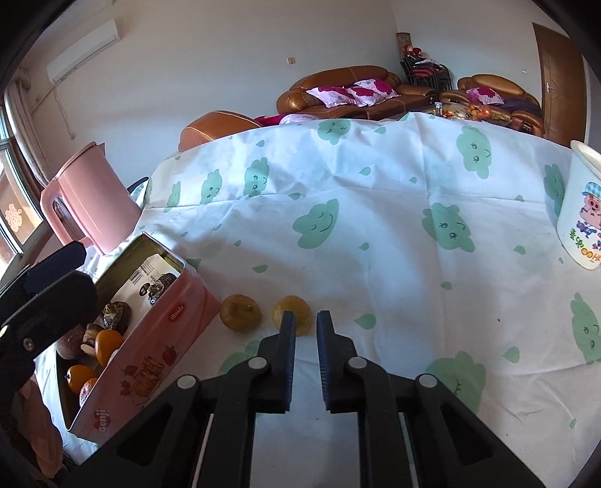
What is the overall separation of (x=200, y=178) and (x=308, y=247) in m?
0.266

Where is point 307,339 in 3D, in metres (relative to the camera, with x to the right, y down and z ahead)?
(0.003, 0.053, 0.144)

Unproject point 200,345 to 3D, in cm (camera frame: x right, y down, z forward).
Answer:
(-8.0, 6.8, 15.9)

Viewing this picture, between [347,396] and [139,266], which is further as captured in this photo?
[139,266]

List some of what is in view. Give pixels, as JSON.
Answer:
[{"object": "pink kettle", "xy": [90, 199]}, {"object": "curtained window", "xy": [15, 180]}, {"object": "wall-mounted air conditioner", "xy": [83, 51]}]

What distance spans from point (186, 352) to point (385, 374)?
6.10 inches

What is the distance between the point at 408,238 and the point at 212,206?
0.269m

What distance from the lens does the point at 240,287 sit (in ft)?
0.620

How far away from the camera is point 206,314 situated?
168 millimetres

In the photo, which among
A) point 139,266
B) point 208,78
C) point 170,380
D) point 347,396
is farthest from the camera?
point 208,78

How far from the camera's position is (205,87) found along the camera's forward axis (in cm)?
172.1

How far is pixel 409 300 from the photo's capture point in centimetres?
13.7

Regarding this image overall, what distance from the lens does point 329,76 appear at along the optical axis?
214.5 centimetres

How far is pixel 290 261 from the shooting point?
7.71 inches

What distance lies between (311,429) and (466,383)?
0.089 meters

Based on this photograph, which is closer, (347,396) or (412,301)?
(347,396)

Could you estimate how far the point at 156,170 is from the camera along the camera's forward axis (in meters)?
0.395

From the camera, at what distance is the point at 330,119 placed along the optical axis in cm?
27.5
